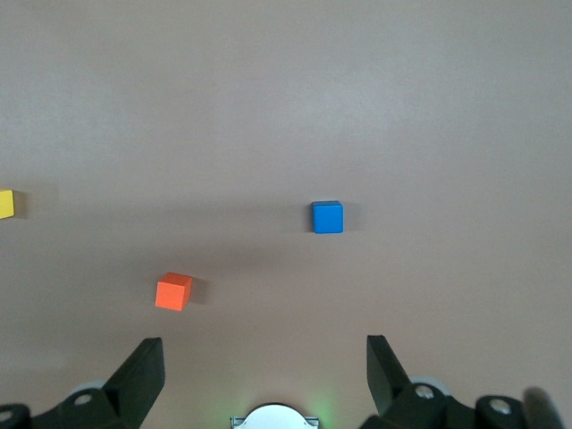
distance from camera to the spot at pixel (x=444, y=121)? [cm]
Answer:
around 60.3 centimetres
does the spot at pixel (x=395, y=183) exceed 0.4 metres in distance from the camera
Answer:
yes
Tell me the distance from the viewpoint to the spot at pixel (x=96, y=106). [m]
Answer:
around 0.613 metres
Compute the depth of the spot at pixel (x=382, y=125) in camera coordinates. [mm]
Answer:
around 608 millimetres
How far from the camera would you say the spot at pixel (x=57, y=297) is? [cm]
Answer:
around 68.7 centimetres
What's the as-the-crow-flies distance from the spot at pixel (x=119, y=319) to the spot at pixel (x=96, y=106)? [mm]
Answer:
around 412 millimetres
